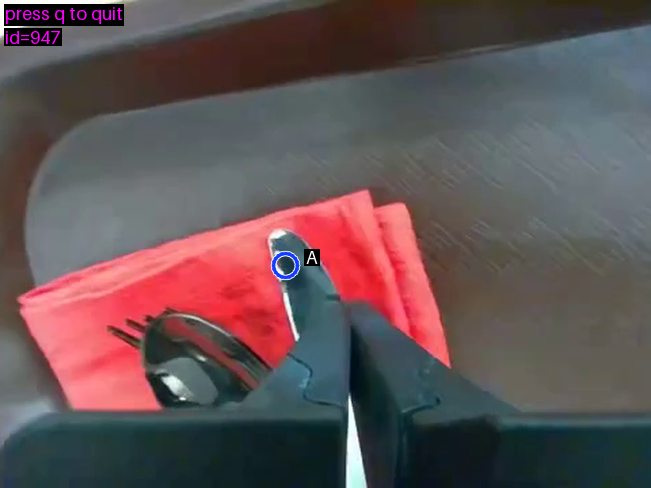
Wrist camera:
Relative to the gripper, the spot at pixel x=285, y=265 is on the left.
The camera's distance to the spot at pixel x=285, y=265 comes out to eleven centimetres.
